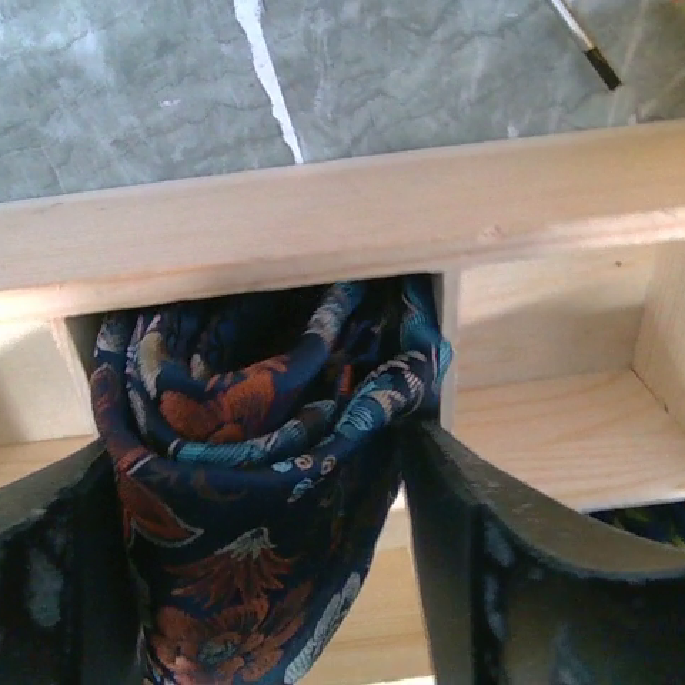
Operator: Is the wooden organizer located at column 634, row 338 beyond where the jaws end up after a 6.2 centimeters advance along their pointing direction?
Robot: no
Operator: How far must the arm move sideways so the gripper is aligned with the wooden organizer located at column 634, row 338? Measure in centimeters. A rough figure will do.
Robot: 11 to the right
